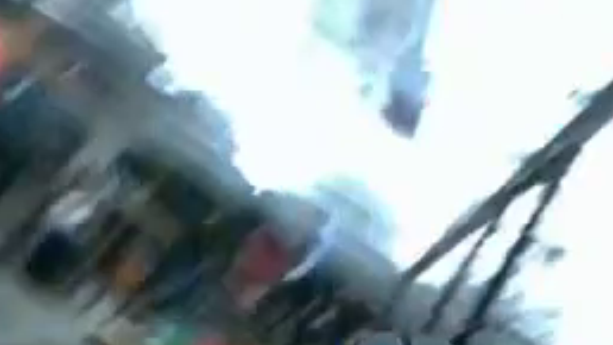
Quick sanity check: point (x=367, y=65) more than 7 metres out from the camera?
No.
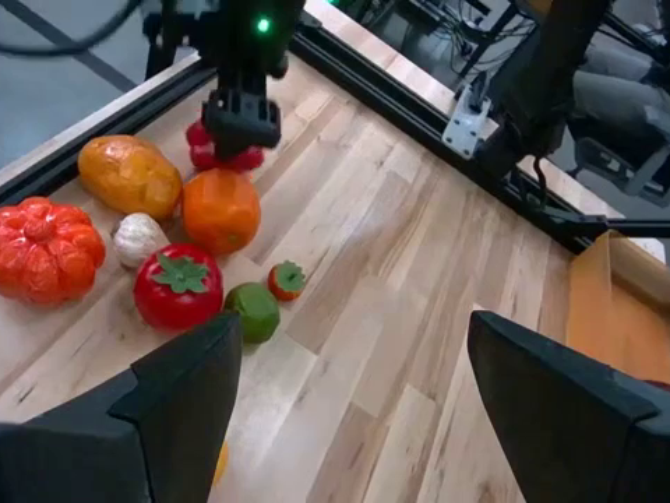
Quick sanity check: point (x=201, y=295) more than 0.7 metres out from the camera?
No.
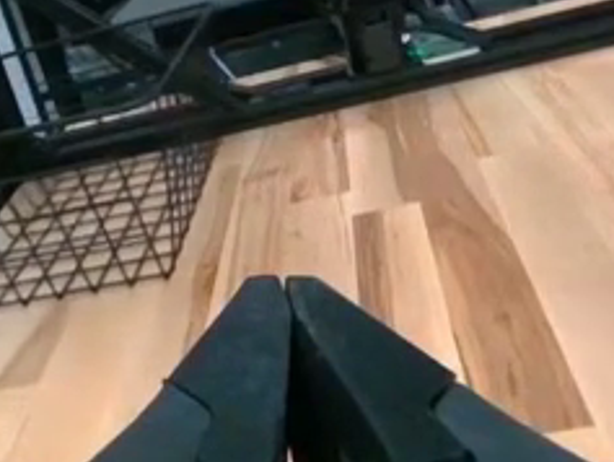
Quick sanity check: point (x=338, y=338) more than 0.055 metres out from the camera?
Yes.
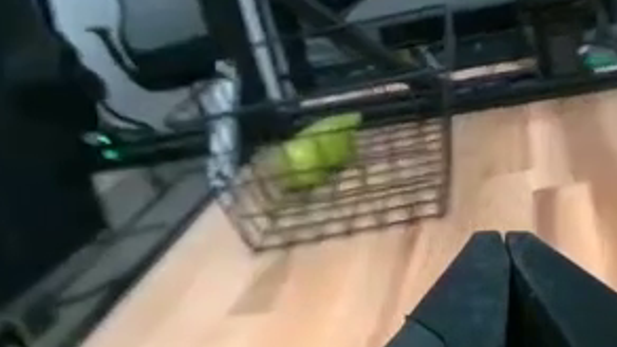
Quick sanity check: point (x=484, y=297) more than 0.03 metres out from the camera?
Yes.
